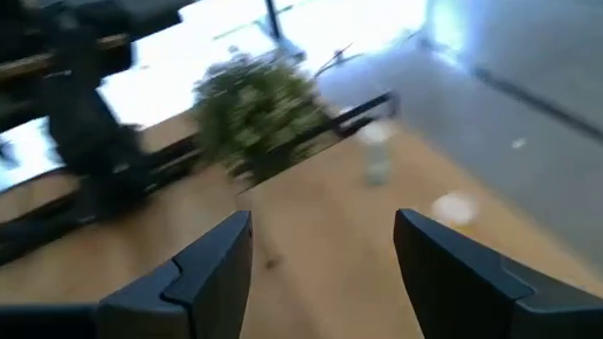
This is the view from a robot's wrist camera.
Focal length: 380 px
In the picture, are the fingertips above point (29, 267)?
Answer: yes
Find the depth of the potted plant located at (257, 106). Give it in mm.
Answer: 447
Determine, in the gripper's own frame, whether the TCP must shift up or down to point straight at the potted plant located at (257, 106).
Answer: down
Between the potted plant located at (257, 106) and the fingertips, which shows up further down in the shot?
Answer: the fingertips
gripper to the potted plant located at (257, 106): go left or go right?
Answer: left
